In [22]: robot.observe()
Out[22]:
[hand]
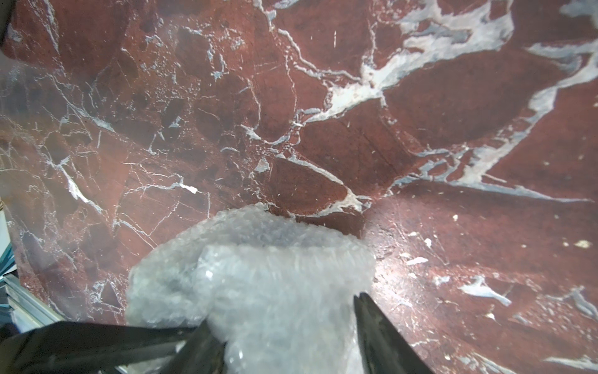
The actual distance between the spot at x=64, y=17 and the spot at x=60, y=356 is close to 29.2 cm.
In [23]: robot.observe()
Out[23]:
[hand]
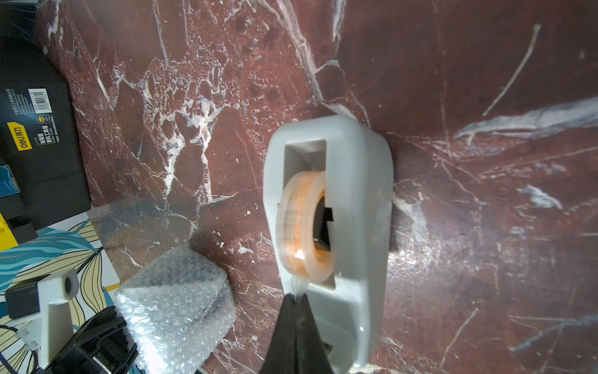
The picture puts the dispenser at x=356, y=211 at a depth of 8.8 cm.
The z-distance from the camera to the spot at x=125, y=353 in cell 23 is 25.5 cm.
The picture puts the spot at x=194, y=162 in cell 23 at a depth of 23.9 cm.
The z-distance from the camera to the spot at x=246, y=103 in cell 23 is 17.4 cm.
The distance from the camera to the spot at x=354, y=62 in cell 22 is 13.0 cm.
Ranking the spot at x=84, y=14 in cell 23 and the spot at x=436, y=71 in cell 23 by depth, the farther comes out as the spot at x=84, y=14 in cell 23.
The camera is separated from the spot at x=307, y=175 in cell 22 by 15.5 cm.
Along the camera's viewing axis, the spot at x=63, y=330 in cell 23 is 24.4 cm out.
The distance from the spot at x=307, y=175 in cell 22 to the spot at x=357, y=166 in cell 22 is 3.5 cm.
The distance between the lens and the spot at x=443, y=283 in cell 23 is 13.5 cm.
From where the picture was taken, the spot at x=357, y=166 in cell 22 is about 14.2 cm away.
